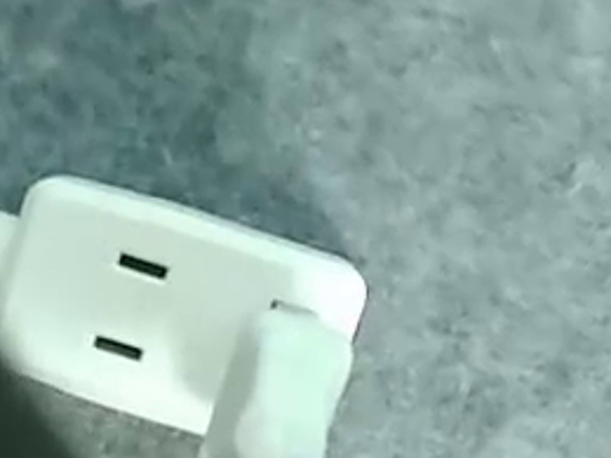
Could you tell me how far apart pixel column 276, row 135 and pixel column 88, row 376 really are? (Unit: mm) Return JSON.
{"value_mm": 37}
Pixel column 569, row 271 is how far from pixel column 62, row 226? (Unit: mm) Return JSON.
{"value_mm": 58}
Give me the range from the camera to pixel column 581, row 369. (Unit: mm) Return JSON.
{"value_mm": 124}
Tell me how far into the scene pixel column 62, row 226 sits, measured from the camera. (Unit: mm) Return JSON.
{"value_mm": 121}
